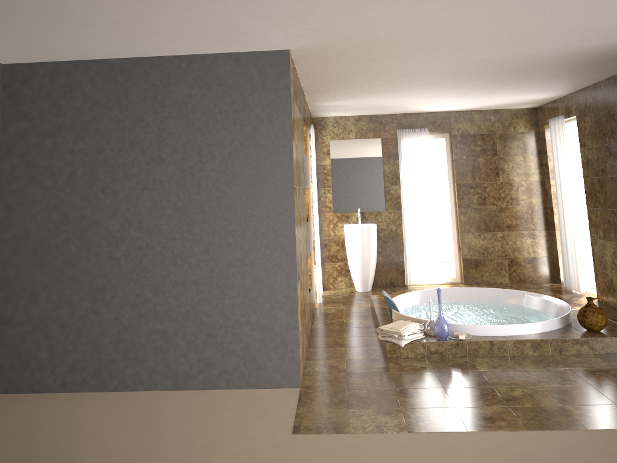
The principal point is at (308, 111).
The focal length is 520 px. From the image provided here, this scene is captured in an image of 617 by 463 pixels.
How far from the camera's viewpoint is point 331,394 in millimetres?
3585

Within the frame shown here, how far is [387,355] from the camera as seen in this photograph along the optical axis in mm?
4307

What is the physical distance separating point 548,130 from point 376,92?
303 centimetres

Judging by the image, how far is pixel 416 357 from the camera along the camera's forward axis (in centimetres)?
429

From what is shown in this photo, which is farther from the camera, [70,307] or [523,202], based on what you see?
[523,202]

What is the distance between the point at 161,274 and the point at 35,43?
6.26 ft

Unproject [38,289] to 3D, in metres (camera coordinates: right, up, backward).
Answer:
(-2.04, -1.34, -3.93)

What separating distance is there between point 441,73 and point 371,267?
10.6ft

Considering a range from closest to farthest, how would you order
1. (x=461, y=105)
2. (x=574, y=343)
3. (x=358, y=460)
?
(x=358, y=460), (x=574, y=343), (x=461, y=105)

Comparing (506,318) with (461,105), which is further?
(461,105)

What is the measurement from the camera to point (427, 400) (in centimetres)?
343

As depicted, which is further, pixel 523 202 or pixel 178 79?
pixel 523 202

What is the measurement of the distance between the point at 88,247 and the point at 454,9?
3.16m

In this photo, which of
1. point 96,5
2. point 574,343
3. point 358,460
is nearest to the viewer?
point 358,460

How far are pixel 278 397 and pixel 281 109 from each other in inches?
80.0

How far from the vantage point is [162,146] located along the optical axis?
4047 mm

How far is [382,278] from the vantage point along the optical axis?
747cm

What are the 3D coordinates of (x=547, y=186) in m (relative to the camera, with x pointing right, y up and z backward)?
(3.43, -1.07, -7.47)

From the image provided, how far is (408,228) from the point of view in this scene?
7527mm

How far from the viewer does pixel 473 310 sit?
5.53 metres

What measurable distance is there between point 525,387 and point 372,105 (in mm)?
4014

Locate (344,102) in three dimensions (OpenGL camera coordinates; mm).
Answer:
(457, 121, -6643)

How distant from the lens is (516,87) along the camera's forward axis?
609 centimetres
